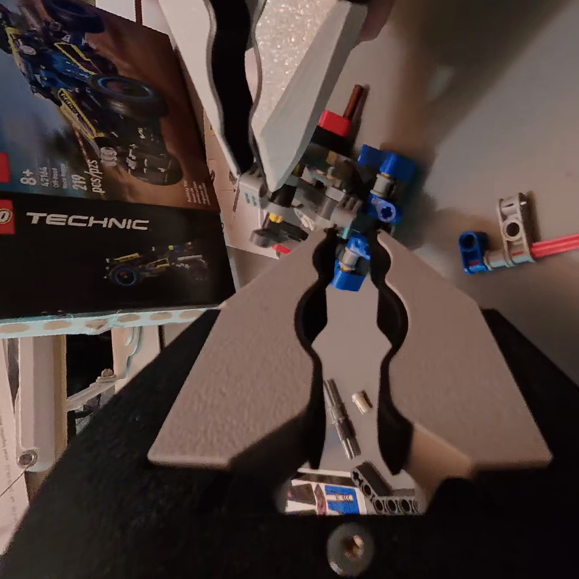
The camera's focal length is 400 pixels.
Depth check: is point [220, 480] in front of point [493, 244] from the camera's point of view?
Yes.
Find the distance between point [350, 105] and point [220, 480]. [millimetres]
167 millimeters.
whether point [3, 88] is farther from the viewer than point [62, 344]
No.
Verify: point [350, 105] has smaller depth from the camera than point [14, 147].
Yes.
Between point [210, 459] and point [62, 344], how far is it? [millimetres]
320 millimeters.
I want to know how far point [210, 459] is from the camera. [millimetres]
68 millimeters.
